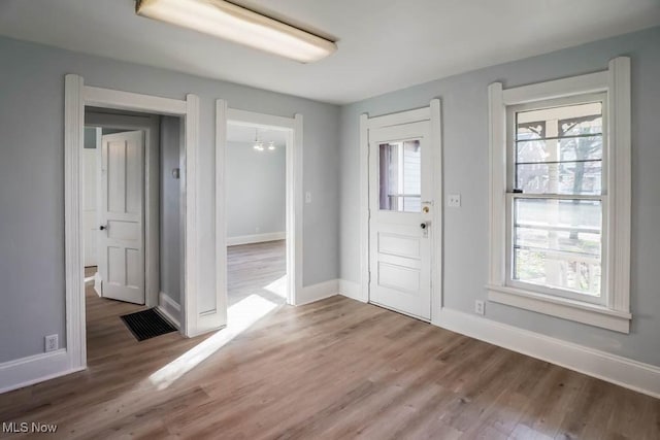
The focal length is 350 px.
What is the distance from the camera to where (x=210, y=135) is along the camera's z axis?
3.31m

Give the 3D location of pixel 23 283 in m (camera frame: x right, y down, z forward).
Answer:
(-2.15, 0.45, 2.46)

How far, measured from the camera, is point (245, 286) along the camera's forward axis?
16.1 feet

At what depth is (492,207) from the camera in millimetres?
3047

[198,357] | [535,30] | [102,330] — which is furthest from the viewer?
[102,330]

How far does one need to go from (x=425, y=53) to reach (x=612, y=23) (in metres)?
1.17

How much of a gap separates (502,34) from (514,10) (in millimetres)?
341

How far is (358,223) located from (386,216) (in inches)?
17.5

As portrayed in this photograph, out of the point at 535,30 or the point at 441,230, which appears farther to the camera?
the point at 441,230

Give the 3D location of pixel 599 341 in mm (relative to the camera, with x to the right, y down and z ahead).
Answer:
(1958, 884, 2549)

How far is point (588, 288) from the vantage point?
2.67 meters

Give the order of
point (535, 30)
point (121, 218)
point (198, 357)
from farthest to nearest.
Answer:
point (121, 218)
point (198, 357)
point (535, 30)

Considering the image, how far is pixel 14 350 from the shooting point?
8.02 feet

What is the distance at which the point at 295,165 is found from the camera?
4051 millimetres

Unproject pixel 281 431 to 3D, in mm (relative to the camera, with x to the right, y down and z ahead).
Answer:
(-278, 1200, 1992)

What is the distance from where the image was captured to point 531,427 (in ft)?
6.66

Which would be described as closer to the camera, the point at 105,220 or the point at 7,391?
the point at 7,391

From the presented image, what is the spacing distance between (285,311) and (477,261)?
6.88ft

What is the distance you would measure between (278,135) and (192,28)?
5.56 meters

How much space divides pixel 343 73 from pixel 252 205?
6.04m

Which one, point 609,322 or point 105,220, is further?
point 105,220

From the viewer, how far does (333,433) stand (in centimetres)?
198

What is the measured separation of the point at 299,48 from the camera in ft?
8.19
